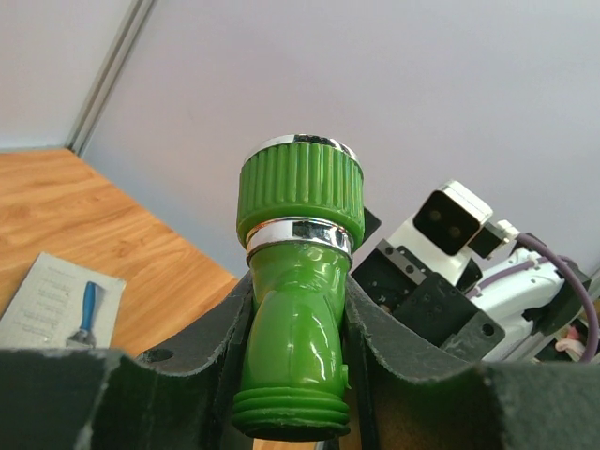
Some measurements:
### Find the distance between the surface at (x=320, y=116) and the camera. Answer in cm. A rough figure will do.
about 79 centimetres

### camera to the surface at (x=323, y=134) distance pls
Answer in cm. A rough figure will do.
about 80 centimetres

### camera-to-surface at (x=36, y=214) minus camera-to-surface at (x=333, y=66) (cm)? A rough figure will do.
about -14 centimetres

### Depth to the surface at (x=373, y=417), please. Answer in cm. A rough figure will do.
about 8 centimetres

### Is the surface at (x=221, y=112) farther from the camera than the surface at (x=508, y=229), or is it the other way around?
the surface at (x=221, y=112)

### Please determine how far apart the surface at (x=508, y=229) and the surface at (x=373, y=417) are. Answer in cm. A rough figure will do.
about 24 centimetres

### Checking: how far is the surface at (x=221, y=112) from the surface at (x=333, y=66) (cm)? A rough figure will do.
about 24 centimetres

